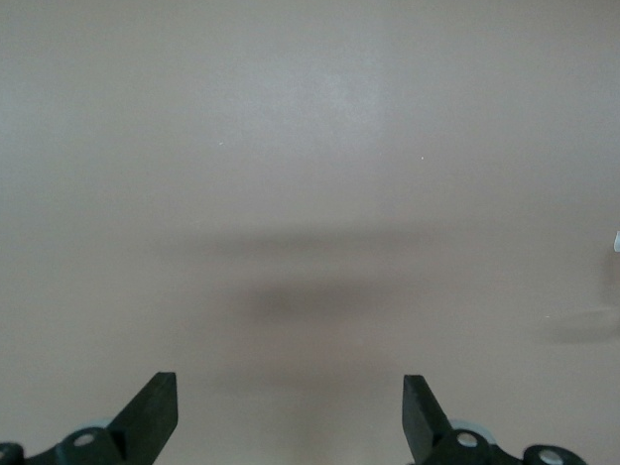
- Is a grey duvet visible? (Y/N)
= N.
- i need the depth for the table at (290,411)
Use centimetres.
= 60.2
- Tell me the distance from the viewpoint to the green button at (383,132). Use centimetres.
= Green button not visible.
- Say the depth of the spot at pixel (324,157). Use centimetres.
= 52.8
